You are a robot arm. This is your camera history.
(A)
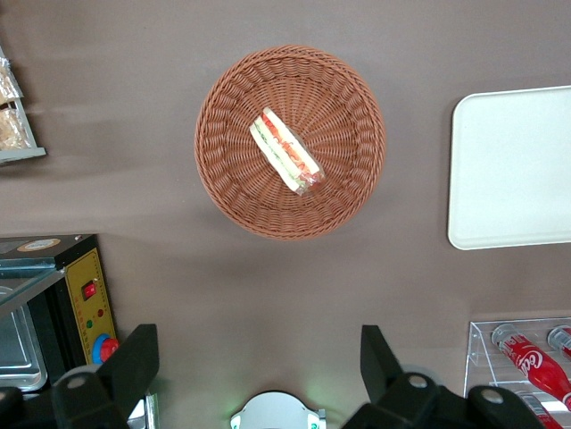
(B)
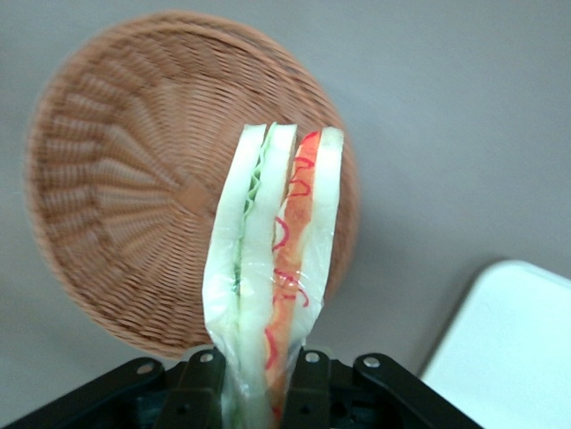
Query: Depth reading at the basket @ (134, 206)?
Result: ~34.2 cm
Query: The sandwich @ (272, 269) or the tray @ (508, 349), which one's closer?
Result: the sandwich
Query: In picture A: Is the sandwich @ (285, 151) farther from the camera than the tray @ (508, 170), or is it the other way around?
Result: the tray
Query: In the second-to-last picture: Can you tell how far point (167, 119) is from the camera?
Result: ~57.8 cm
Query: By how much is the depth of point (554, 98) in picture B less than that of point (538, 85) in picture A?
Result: 26.4 cm
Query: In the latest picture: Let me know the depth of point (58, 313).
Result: ~39.1 cm
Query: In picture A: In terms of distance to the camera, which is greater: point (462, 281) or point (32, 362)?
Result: point (462, 281)
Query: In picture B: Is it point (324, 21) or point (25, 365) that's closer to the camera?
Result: point (324, 21)
